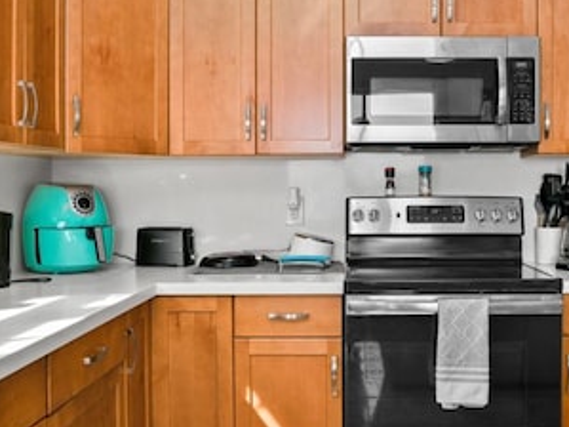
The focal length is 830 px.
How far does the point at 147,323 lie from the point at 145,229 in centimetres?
63

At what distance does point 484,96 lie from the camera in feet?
9.87

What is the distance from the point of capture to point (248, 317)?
2.84 metres

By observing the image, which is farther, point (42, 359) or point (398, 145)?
point (398, 145)

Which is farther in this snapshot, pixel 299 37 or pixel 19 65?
pixel 299 37

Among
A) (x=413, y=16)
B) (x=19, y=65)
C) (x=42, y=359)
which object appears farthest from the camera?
(x=413, y=16)

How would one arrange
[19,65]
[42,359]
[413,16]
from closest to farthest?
[42,359], [19,65], [413,16]

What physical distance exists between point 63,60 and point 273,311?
1107 mm

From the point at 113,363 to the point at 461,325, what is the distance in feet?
3.60

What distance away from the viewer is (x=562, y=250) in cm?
314

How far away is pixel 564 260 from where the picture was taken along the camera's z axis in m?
3.08

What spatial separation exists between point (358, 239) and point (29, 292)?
1197 millimetres

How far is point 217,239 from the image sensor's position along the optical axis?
349 centimetres

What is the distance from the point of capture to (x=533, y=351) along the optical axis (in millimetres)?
2709

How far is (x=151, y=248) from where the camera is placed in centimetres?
337

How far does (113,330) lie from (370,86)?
1287 mm

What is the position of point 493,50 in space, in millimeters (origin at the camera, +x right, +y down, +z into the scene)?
(772, -601, 2992)

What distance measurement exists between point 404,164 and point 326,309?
87cm

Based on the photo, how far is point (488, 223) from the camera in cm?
313

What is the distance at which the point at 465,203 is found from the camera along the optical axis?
10.3 feet

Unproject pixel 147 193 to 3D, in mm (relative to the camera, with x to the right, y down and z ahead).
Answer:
(-559, -82, 3506)

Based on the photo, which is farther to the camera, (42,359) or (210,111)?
(210,111)

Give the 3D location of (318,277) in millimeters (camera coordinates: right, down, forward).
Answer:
(122, 222, 2890)
